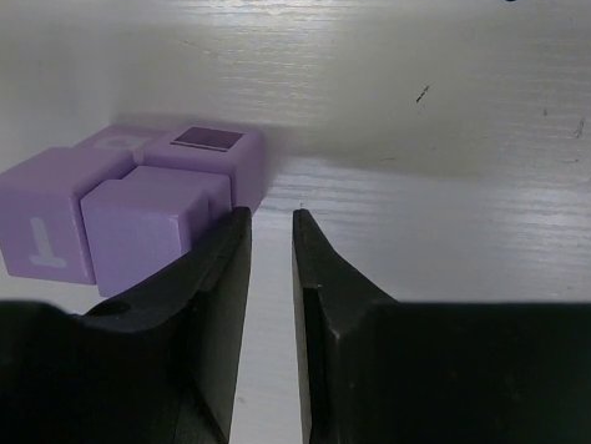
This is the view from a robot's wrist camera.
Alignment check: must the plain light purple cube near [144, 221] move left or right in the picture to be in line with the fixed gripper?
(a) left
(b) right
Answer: (b) right
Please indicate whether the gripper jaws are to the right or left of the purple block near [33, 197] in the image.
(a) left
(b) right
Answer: (b) right
